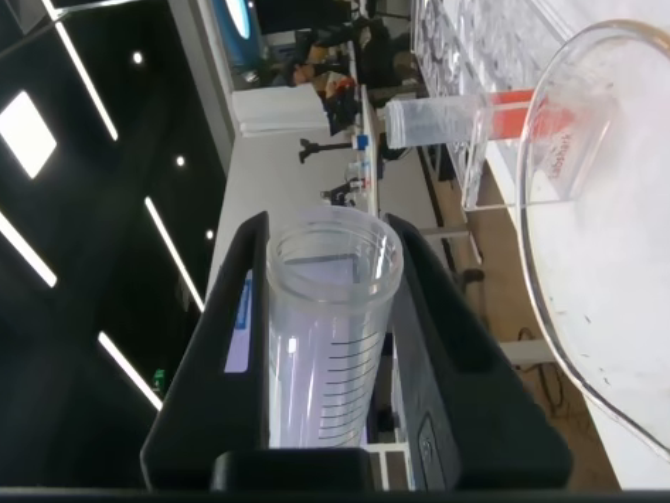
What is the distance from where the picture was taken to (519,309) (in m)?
2.539

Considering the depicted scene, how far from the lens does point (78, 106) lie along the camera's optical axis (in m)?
4.497

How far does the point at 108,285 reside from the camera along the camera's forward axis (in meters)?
4.821

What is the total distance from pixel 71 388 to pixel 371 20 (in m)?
4.382

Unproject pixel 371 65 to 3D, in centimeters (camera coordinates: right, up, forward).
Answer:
(28.5, 148.5, 369.4)

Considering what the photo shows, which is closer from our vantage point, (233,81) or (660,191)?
(660,191)

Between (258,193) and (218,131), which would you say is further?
(218,131)

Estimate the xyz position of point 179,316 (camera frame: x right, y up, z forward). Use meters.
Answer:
(-2.179, -0.909, 6.196)

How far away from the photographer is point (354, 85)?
3261 millimetres

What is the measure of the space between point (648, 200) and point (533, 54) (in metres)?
0.267

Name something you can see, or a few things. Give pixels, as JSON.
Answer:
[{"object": "tube", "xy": [330, 349]}]

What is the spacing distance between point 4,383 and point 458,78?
4442mm

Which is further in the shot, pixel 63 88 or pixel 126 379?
pixel 126 379

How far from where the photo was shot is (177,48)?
627.4 centimetres

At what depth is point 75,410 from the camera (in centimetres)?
426.5

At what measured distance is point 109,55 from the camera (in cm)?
494.7

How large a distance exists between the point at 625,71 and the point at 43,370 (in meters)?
4.817

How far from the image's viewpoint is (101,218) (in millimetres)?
4763
